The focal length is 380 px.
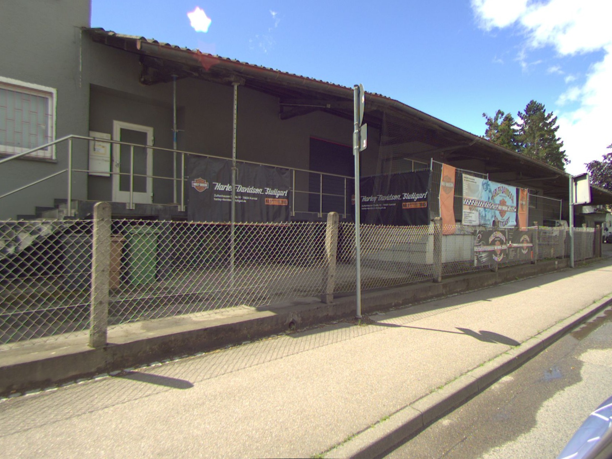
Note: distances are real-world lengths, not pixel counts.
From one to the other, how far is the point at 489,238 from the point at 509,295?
171 centimetres

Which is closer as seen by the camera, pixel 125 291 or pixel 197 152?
pixel 125 291

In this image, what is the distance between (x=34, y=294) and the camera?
5897 millimetres

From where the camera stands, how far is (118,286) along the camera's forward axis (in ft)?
22.0

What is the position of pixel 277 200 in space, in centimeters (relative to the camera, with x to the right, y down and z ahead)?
(-71, -69, 928)

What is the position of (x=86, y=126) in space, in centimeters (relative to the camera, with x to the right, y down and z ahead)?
(-465, -209, 792)

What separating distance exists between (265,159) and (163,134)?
2.88m

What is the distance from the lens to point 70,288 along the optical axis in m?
6.28

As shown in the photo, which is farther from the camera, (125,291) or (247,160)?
(247,160)

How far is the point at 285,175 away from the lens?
38.3ft

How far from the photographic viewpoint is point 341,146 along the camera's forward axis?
13.8 metres

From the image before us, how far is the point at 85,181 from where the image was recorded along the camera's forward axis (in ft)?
25.9

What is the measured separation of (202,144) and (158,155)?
111cm

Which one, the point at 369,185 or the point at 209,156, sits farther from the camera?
the point at 369,185

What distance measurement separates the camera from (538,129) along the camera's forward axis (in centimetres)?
6230

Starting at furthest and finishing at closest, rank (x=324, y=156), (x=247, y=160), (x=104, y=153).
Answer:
1. (x=324, y=156)
2. (x=247, y=160)
3. (x=104, y=153)

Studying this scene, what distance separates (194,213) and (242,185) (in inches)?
52.7

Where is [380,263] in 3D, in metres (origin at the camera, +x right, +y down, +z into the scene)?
(2.06, 0.91, 10.51)

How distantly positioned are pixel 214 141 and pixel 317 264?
4.25 meters

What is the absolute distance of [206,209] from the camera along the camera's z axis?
26.3 feet

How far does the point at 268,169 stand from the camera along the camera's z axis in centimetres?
910

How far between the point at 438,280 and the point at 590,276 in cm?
666

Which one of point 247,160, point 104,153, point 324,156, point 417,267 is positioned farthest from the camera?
point 324,156
